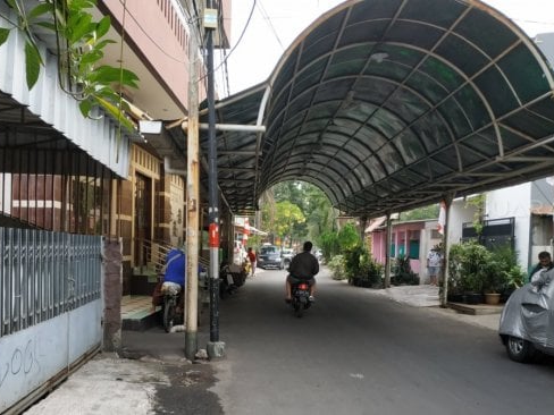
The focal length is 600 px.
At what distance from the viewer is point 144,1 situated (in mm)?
12478

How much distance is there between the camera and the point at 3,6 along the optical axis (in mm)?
3852

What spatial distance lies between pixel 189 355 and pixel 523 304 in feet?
16.0

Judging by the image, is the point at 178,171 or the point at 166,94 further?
the point at 166,94

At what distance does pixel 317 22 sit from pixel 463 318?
851cm

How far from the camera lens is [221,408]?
6238 millimetres

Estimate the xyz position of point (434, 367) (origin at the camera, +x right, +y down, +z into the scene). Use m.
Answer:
(2.18, 2.23, 8.44)

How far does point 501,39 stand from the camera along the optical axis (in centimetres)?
1016

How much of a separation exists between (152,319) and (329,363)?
386 centimetres

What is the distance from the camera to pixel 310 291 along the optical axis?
14140 mm

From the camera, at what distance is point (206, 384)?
23.6 feet

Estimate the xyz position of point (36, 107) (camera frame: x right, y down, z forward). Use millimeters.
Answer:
(-1918, -803, 4780)

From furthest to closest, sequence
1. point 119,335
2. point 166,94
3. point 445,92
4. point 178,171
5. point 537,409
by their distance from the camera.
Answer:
point 166,94
point 445,92
point 178,171
point 119,335
point 537,409

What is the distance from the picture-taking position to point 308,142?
1973 centimetres

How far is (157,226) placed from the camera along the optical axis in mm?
18185

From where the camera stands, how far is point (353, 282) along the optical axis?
27.4m

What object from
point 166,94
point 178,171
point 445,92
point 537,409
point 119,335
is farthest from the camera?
point 166,94

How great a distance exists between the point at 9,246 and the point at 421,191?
46.8ft

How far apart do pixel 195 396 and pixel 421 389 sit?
8.72ft

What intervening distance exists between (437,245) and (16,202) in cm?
1851

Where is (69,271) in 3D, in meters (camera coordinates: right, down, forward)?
(-2.38, 0.74, 6.89)

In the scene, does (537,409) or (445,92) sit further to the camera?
(445,92)

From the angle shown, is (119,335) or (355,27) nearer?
(119,335)
